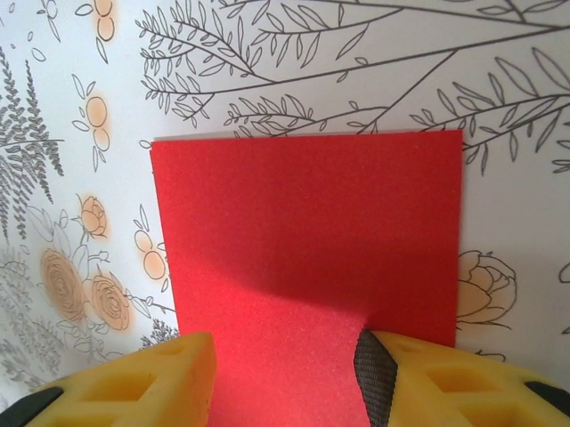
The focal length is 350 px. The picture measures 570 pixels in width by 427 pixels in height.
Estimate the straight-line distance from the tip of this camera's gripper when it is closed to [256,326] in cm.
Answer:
2.0

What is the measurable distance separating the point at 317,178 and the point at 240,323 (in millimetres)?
57

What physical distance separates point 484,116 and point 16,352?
0.990ft

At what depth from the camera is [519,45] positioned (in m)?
0.061

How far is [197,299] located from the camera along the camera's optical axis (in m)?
0.121

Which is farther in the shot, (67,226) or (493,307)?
(67,226)

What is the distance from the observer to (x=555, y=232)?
65mm

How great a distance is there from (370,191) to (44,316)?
0.206 metres

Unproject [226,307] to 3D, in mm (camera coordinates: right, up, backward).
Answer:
(-20, -31, -114)

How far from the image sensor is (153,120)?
0.373ft

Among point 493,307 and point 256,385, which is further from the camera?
point 256,385

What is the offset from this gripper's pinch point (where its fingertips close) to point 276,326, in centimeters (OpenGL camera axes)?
(-0.5, 0.1, -1.2)

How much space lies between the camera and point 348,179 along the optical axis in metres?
0.083

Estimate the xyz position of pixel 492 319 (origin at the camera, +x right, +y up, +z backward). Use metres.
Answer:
(0.044, -0.023, -0.074)

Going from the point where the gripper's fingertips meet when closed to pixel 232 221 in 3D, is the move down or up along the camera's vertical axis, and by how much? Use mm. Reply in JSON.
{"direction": "up", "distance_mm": 33}

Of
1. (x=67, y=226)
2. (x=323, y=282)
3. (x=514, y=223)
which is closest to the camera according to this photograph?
(x=514, y=223)

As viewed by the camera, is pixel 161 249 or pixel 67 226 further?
pixel 67 226

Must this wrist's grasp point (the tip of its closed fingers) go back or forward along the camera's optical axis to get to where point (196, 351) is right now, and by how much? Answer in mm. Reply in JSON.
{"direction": "back", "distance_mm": 17}

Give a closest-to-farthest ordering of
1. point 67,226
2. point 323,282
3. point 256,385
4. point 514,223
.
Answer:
point 514,223 < point 323,282 < point 256,385 < point 67,226

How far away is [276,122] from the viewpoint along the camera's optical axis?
0.090 meters

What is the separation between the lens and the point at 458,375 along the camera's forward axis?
7.0 cm

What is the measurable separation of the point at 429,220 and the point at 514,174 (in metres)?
0.018

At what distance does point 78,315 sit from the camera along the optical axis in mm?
174

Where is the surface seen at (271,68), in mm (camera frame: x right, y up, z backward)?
(-4, 36, -88)

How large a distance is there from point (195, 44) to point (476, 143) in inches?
3.06

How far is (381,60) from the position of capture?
0.074 metres
